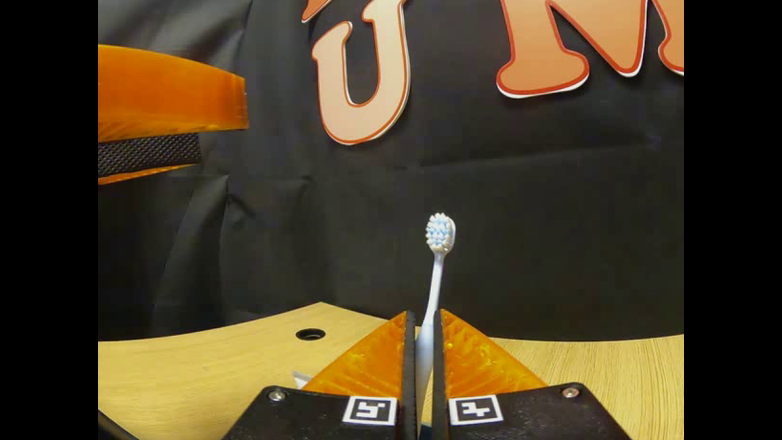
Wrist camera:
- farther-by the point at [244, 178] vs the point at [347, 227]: 0.127 meters
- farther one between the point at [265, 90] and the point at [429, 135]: the point at [265, 90]
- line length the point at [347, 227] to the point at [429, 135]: 0.235 meters
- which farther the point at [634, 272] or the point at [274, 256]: the point at [274, 256]
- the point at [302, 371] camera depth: 0.386 meters
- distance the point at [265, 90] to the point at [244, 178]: 0.245 meters
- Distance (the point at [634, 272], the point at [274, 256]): 0.655 meters
